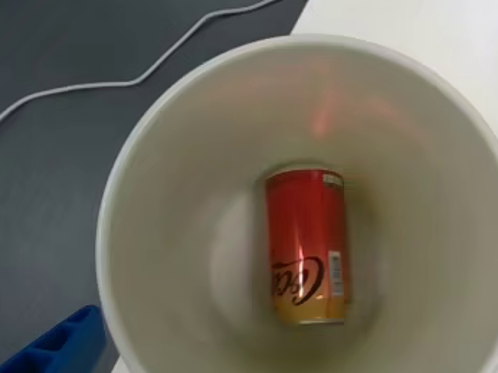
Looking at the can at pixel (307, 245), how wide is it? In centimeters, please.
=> 6.1cm.
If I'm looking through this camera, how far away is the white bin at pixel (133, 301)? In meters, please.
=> 0.275m.
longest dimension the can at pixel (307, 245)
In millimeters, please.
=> 118mm.
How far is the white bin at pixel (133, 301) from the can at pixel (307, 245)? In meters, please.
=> 0.172m.
